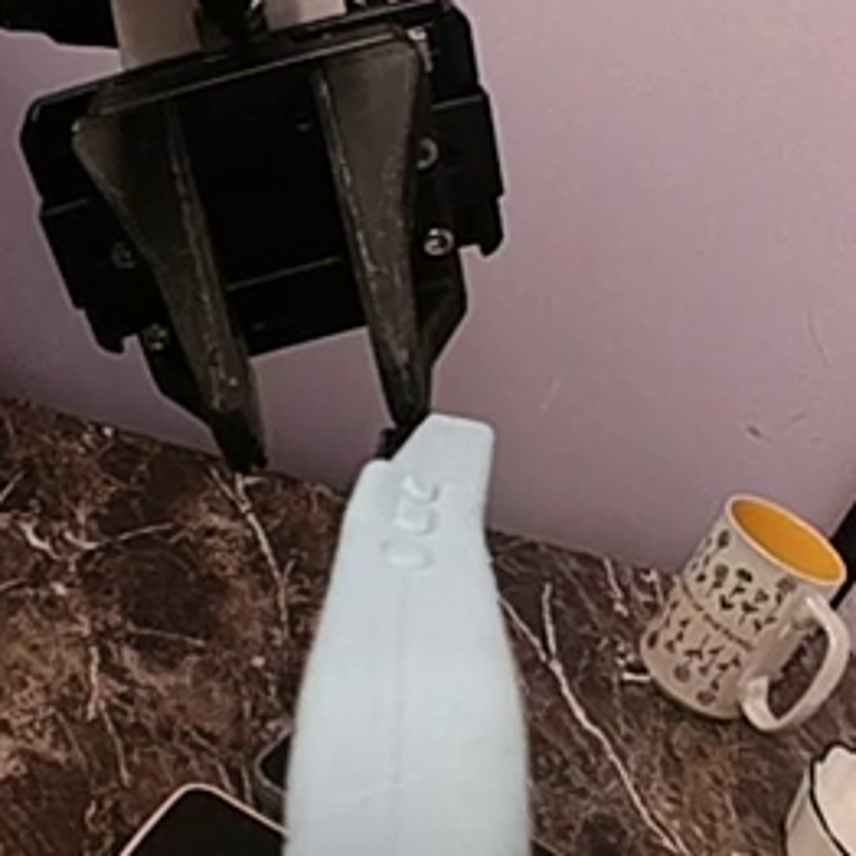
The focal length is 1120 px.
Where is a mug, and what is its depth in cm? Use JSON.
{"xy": [753, 592], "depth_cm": 62.5}
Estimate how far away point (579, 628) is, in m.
0.703
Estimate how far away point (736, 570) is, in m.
0.631
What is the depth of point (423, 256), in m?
0.233
